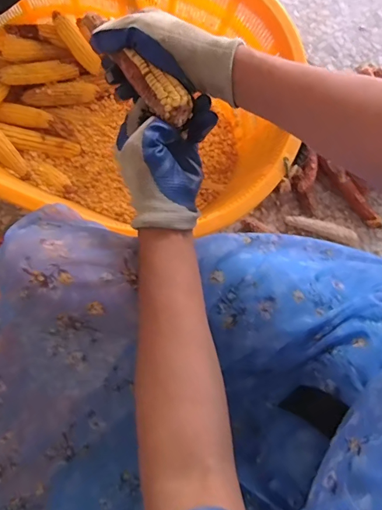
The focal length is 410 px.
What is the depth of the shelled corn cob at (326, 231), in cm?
88.3
